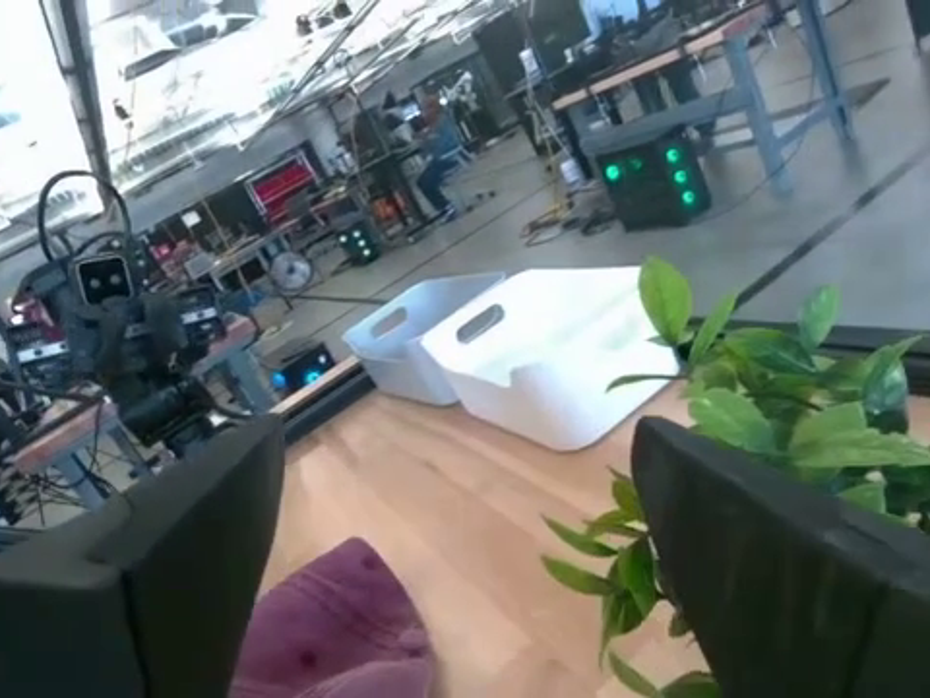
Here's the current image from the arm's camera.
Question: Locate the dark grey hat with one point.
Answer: no dark grey hat in this image

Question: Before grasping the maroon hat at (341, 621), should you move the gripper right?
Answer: no

